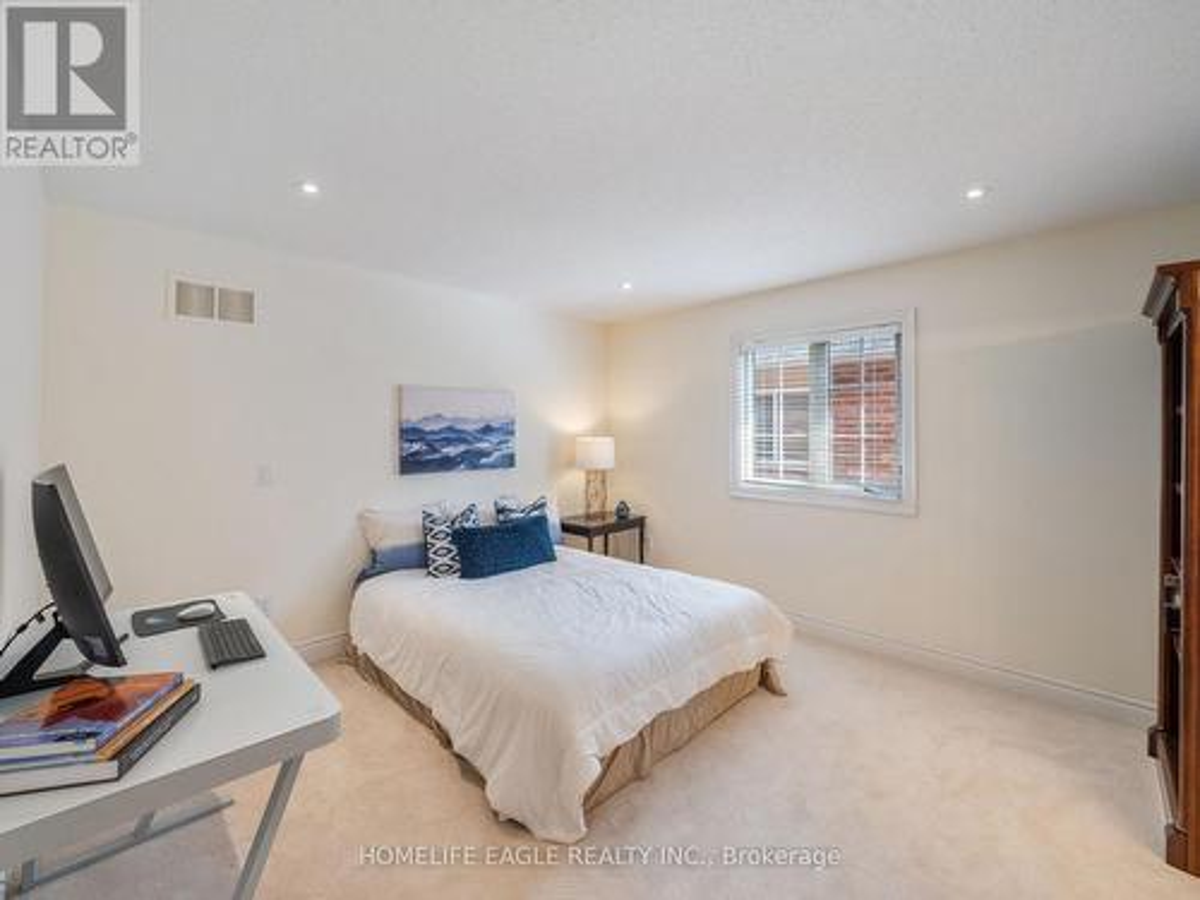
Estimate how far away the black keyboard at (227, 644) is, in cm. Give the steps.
Edges: (201, 648), (256, 635)
Actual span ≈ 15.6 cm
Apparent span = √((256 − 201)² + (648 − 635)²) = 57 px
Focal length ≈ 540 px
Depth = focal length × actual span ÷ apparent span = 540 × 15.6 ÷ 57 = 147.8 cm
